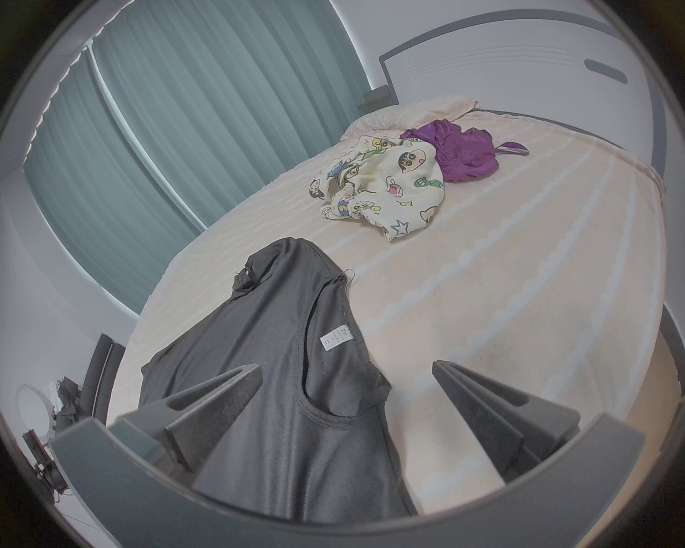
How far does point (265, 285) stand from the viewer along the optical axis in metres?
0.285

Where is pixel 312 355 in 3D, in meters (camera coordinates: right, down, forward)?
(-0.032, 0.086, 0.185)

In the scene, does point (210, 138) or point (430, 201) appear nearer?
point (430, 201)

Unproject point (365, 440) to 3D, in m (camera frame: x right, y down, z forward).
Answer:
(0.019, 0.131, 0.115)

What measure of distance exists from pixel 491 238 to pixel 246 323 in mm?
358

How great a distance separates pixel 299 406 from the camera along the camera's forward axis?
0.505 feet

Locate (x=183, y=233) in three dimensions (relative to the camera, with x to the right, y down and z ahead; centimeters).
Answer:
(-138.8, -35.9, 128.2)

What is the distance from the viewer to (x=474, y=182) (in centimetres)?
26.9

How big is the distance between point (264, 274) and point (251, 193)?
1355 millimetres

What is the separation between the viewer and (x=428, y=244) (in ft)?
0.740

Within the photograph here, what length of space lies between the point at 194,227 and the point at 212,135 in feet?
2.513

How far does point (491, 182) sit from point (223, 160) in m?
1.597

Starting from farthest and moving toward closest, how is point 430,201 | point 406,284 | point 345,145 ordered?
point 345,145
point 430,201
point 406,284

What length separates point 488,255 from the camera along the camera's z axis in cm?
17.8

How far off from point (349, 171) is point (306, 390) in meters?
0.352

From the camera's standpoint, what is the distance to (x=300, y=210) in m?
0.477

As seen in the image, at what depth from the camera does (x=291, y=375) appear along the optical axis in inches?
7.06

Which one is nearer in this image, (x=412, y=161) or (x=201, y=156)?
(x=412, y=161)

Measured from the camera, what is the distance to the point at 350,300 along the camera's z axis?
221 millimetres

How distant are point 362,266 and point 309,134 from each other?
1478mm

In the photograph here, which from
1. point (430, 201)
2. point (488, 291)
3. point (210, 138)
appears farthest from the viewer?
point (210, 138)

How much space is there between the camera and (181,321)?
0.387m

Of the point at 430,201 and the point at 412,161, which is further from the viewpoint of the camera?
the point at 412,161
